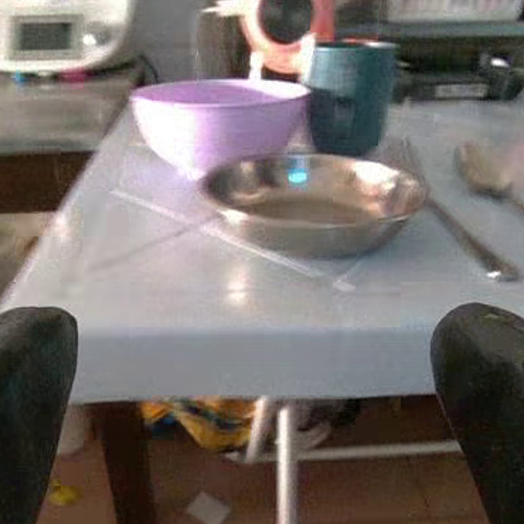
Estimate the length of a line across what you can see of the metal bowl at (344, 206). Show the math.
True span ≈ 12.6 cm
Endpoints: (214, 206), (422, 206)
Span in the image = 422 - 214 = 208 px
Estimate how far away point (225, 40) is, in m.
0.984
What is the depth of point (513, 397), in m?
0.076
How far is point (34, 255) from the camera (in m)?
0.349
